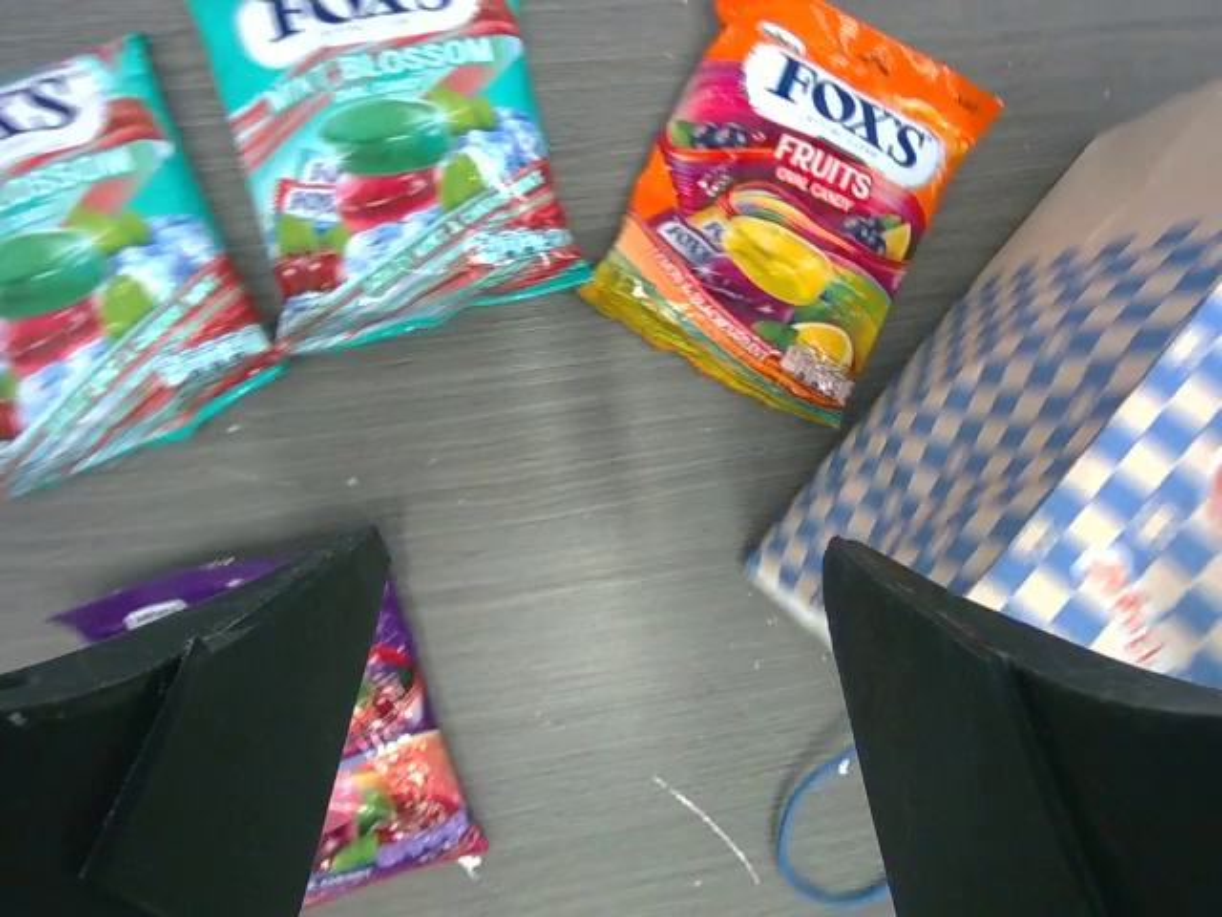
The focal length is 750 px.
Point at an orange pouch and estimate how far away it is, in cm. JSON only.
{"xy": [808, 151], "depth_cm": 32.6}
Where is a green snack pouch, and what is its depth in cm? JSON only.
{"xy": [392, 148], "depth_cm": 30.3}
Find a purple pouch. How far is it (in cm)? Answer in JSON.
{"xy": [396, 812], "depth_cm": 32.4}
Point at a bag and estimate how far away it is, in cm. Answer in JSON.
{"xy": [1033, 467], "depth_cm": 21.8}
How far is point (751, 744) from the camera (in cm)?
36.7
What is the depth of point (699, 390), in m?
0.352
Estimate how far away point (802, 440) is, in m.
0.360
